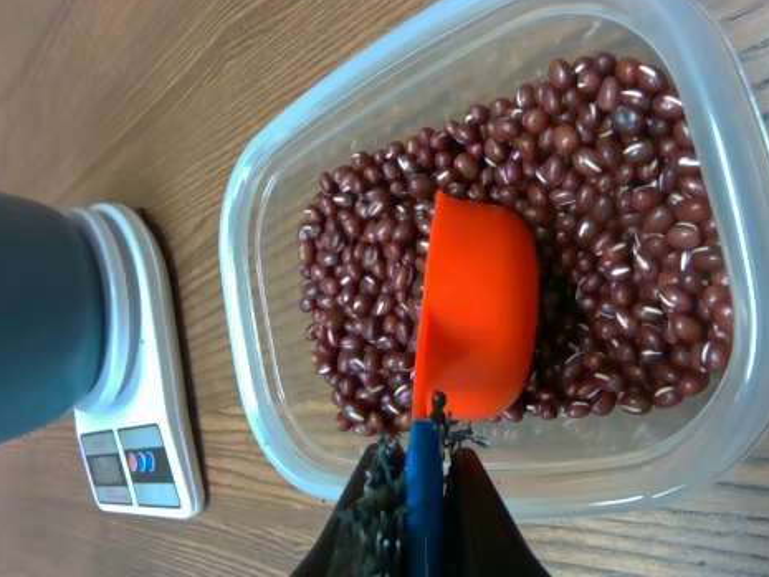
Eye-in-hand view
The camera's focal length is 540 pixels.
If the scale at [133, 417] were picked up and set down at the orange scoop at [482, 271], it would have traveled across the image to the right.
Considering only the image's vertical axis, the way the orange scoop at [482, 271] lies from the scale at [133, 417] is up.
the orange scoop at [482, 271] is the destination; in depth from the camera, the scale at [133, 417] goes closer
